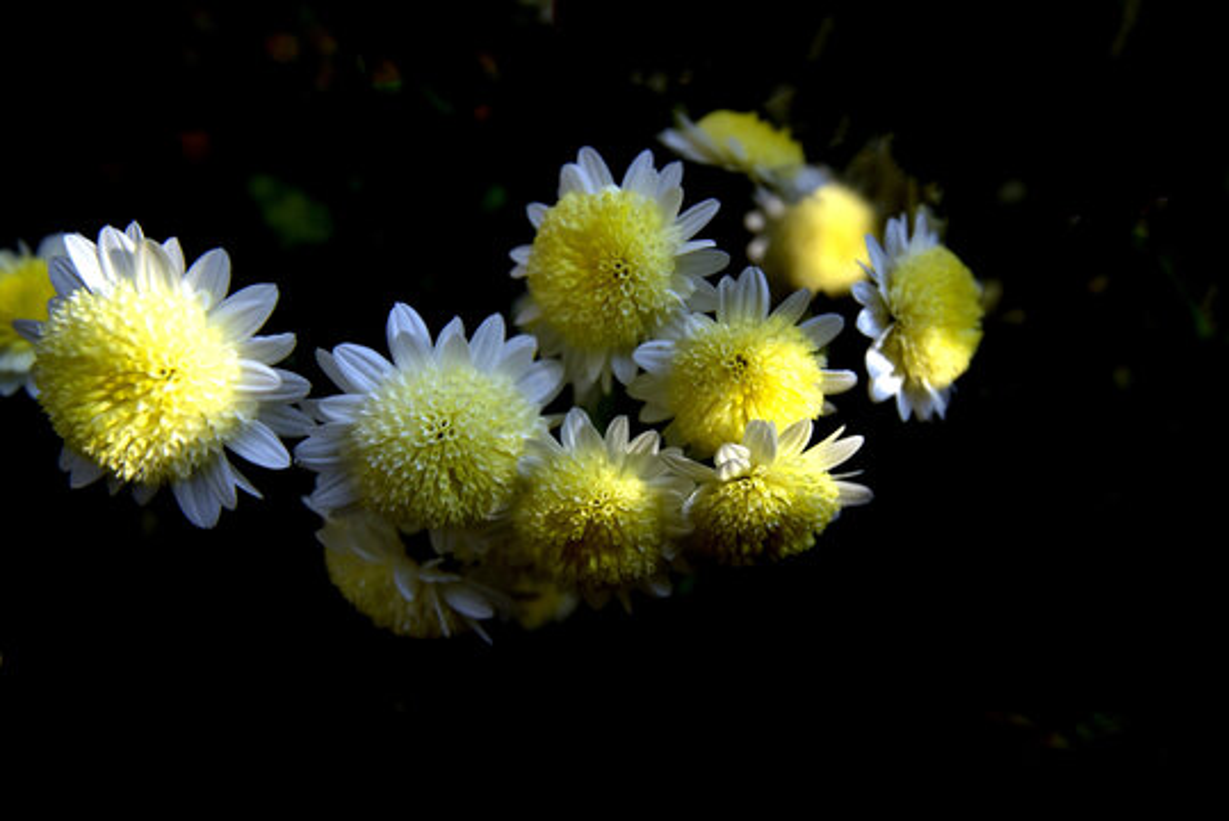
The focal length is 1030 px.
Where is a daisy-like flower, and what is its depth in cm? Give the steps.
Pixel: (163, 370)
Endpoints: (64, 238), (258, 493)
Apparent size = √((258 - 64)² + (493 - 238)²) = 320 px
True size ≈ 4.6 cm
Depth = focal length · true size / apparent size = 1030 · 4.6 / 320 = 14.8 cm
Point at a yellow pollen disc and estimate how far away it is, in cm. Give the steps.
Pixel: (140, 381)
Endpoints: (46, 322), (229, 436)
Apparent size = √((229 - 46)² + (436 - 322)²) = 216 px
True size ≈ 3.1 cm
Depth = focal length · true size / apparent size = 1030 · 3.1 / 216 = 14.8 cm
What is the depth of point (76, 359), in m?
0.145
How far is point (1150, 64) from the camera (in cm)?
19.3
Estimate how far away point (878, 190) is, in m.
0.204
